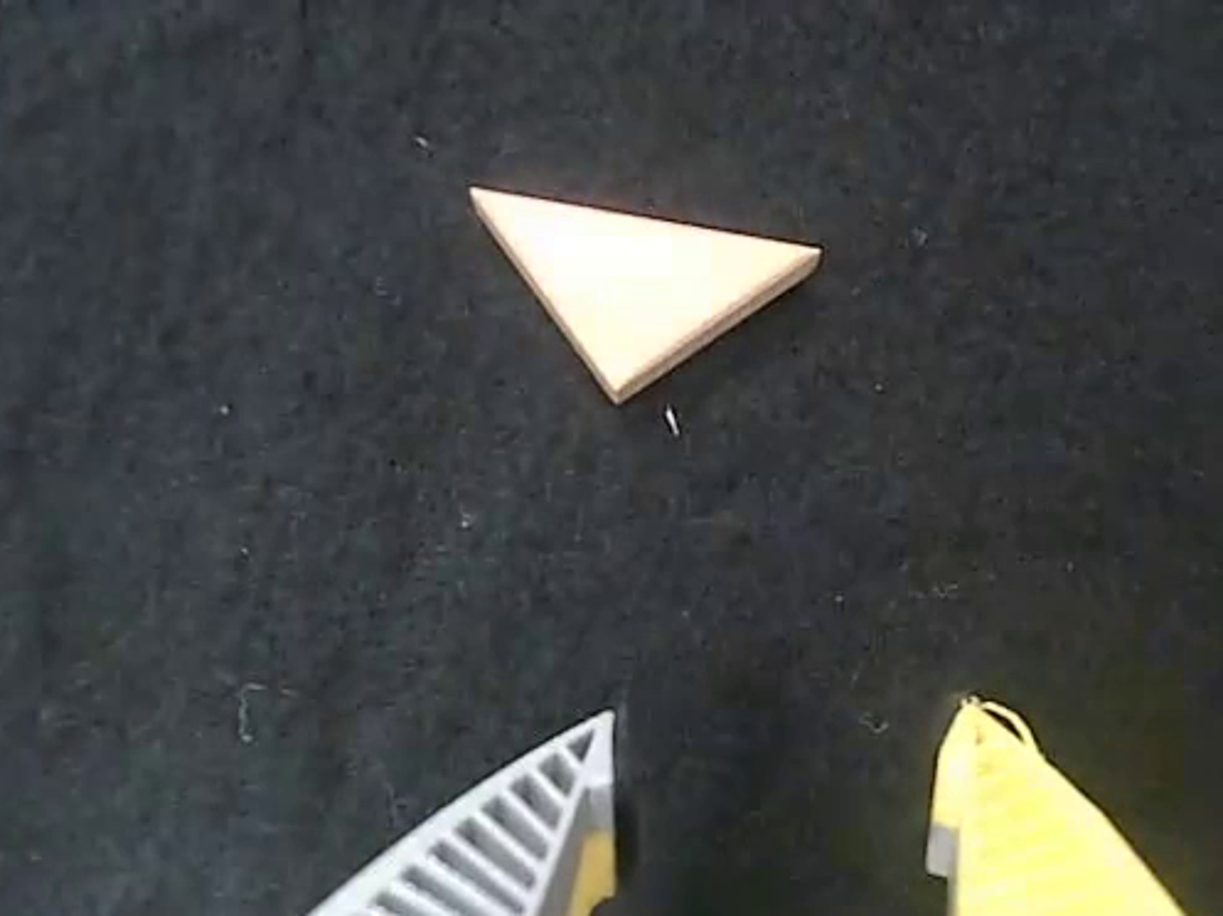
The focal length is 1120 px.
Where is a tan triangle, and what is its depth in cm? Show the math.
Location: (643, 281)
Edge pixels: (613, 399), (646, 217)
Apparent size = √((646 − 613)² + (399 − 217)²) = 185 px
True size ≈ 2.7 cm
Distance = focal length × true size / apparent size = 1120 × 2.7 / 185 = 16.3 cm
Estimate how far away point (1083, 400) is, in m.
0.162
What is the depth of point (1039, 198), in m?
0.166
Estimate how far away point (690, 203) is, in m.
0.165
